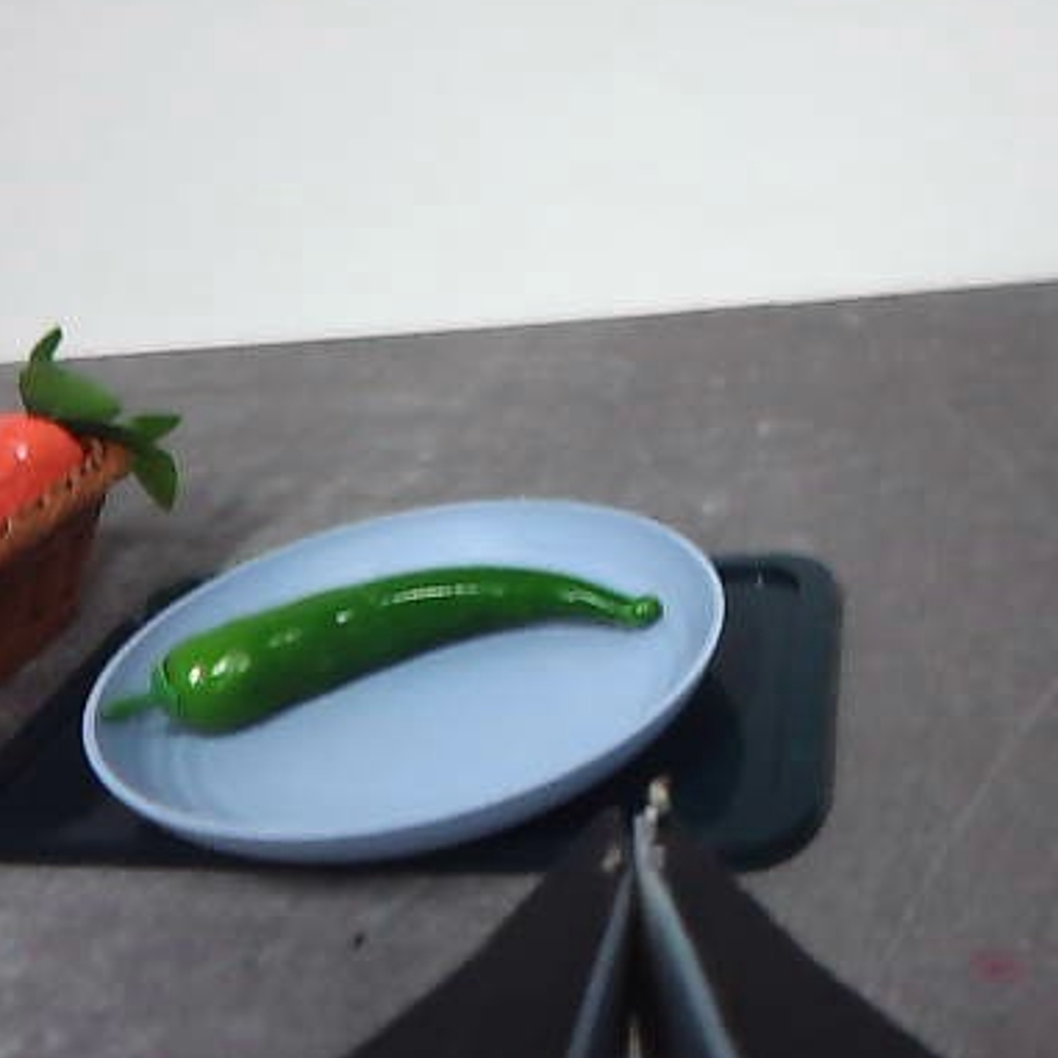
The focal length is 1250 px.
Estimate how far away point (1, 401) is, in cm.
78.1
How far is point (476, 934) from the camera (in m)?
0.32
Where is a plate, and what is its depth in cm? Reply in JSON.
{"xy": [451, 745], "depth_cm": 38.5}
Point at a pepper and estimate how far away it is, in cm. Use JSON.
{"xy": [229, 676], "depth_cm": 39.2}
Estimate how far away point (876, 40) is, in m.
0.67
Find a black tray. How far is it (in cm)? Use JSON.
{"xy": [745, 756], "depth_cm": 36.5}
